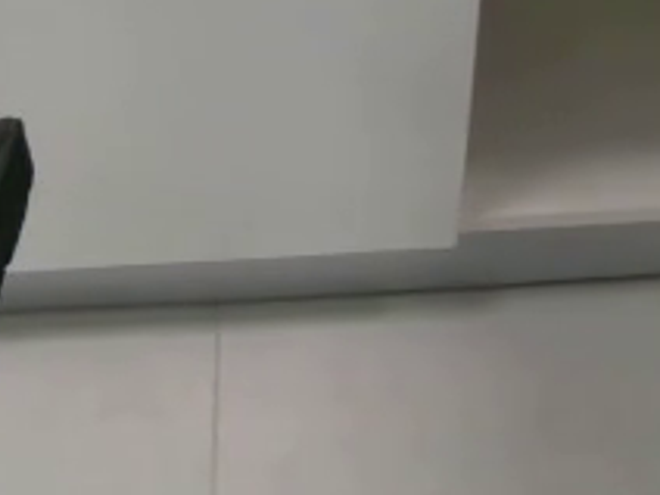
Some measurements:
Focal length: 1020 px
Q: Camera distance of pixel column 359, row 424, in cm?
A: It's about 87.3cm away.
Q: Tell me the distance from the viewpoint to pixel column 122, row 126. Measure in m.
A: Around 0.763m.
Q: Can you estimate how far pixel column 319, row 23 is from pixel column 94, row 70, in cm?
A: 16.3cm or so.
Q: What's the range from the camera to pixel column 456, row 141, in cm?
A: I'd estimate 79.6cm.
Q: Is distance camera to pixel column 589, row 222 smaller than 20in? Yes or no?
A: no
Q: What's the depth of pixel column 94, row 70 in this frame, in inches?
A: Estimated at 28.7in.
